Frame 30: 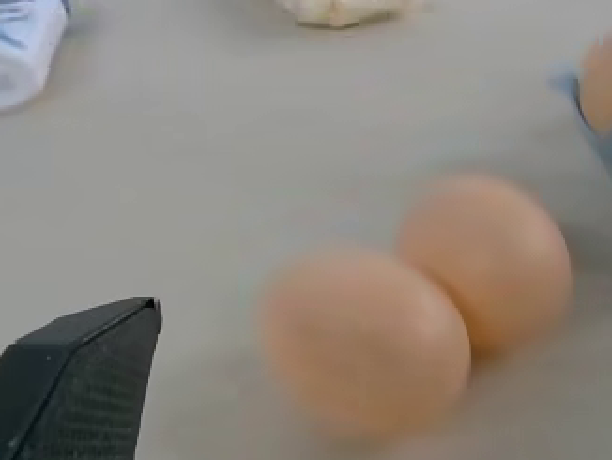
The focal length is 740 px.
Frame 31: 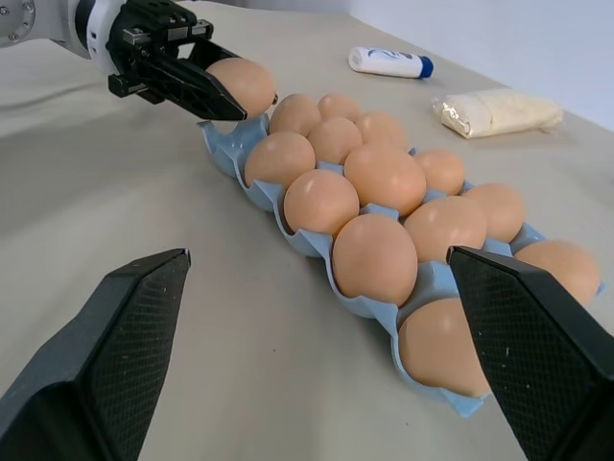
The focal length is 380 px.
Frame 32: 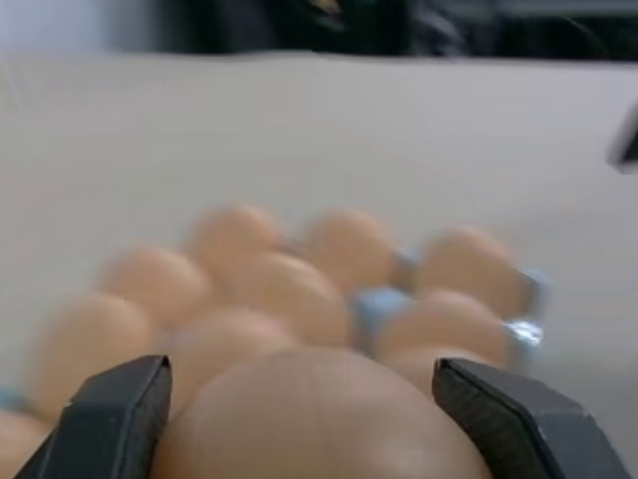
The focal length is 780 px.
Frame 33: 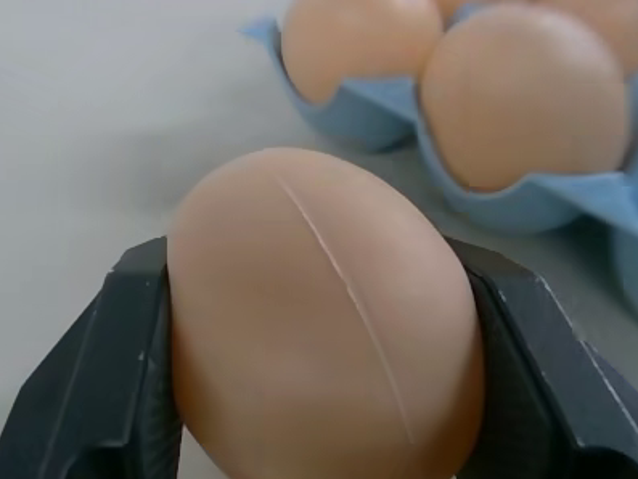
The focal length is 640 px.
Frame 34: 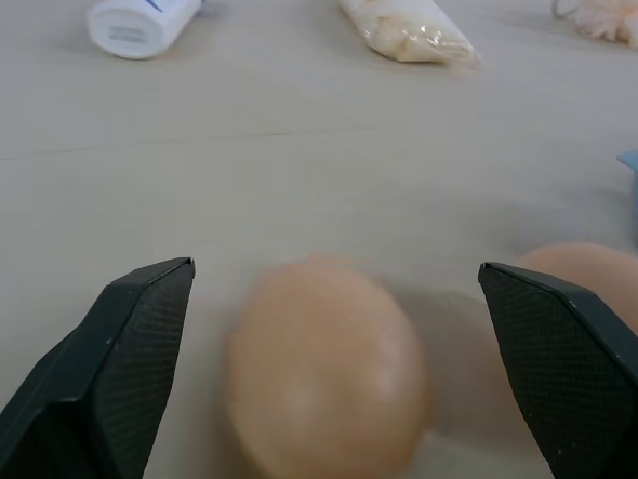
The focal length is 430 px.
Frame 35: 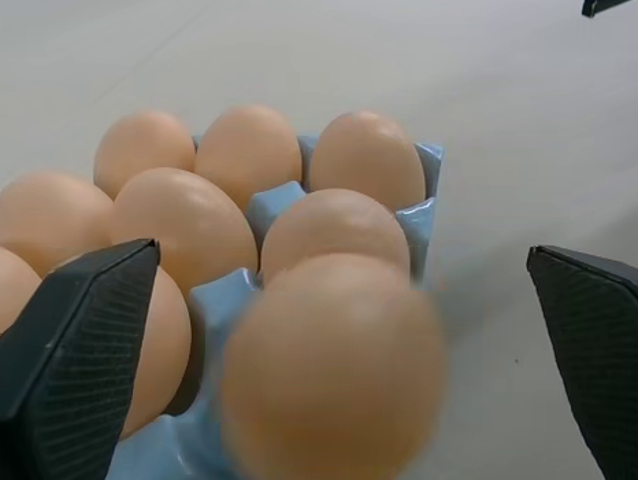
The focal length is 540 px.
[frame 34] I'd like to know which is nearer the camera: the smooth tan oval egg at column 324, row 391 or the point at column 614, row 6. smooth tan oval egg at column 324, row 391
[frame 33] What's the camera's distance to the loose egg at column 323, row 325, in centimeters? 7.0
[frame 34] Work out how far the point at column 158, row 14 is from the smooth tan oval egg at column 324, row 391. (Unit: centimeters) 25.5
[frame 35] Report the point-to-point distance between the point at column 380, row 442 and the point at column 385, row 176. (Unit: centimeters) 10.1
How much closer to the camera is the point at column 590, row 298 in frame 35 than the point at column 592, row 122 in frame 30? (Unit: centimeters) 14.7
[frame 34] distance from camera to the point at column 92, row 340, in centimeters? 6.1
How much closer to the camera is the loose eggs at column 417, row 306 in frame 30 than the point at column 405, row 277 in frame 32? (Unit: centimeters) 15.3
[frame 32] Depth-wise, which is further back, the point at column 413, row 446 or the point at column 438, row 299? point at column 438, row 299
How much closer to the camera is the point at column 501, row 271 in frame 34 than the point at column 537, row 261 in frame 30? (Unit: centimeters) 6.9
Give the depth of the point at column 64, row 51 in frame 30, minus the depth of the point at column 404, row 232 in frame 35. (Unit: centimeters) 27.8
